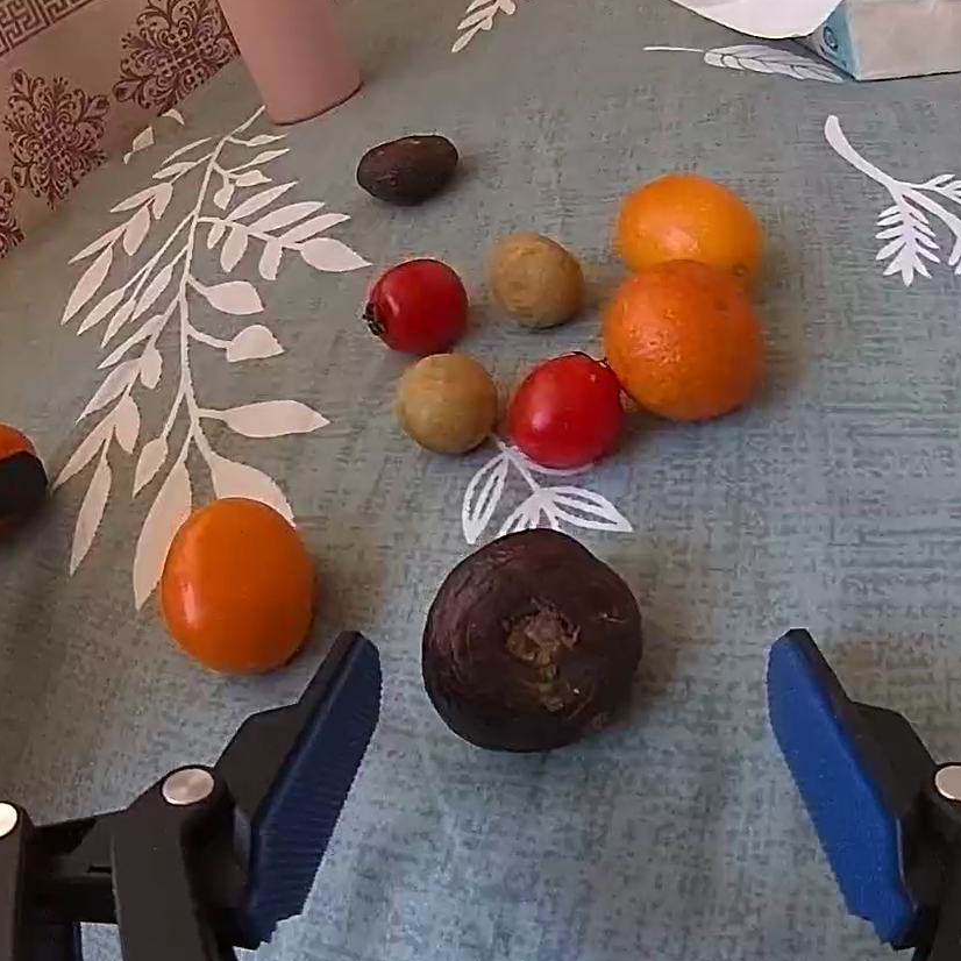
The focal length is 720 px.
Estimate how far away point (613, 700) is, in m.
0.127
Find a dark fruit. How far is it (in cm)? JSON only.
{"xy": [533, 632], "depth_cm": 12.6}
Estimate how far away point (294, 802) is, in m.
0.077
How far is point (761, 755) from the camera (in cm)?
12.3
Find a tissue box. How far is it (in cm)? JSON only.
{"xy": [915, 22], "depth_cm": 25.6}
